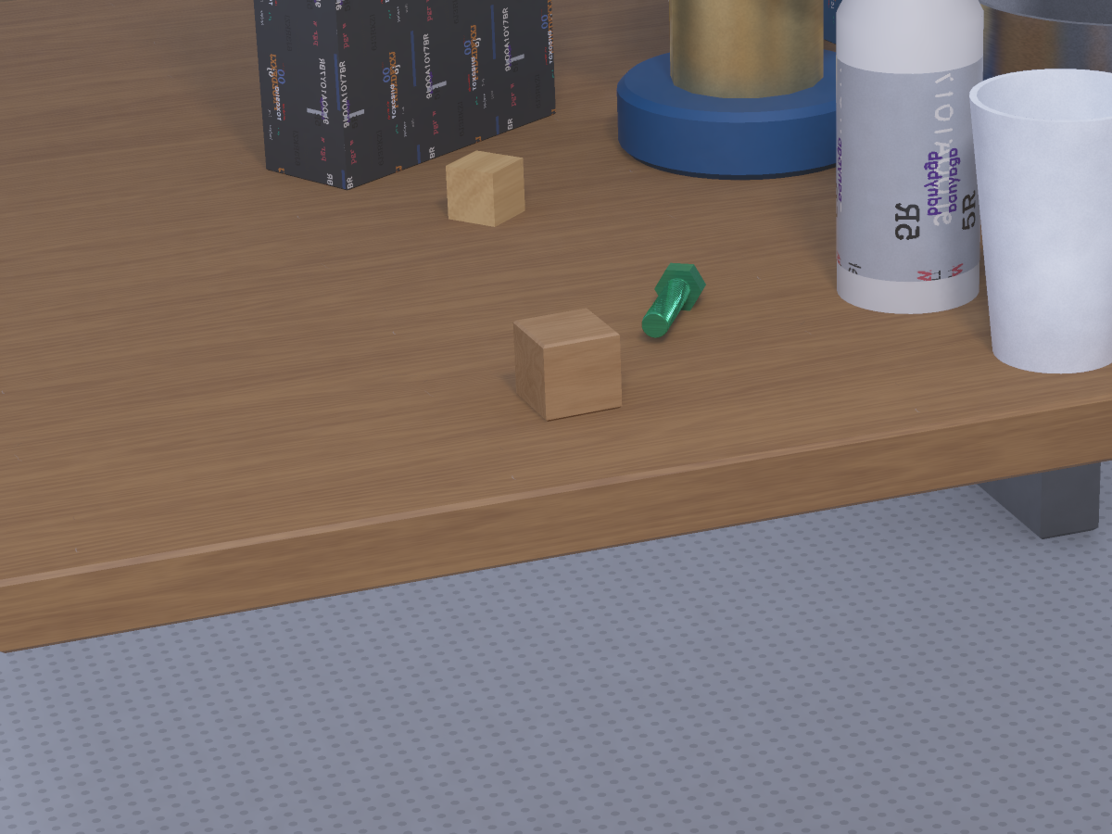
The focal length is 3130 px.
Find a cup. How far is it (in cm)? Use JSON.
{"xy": [1046, 216], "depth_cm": 126.9}
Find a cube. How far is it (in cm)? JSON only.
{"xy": [567, 364], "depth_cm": 126.6}
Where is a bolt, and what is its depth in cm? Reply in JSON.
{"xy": [673, 297], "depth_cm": 136.2}
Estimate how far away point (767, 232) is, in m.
1.480
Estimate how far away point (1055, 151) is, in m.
1.254
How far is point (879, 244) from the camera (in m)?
1.364
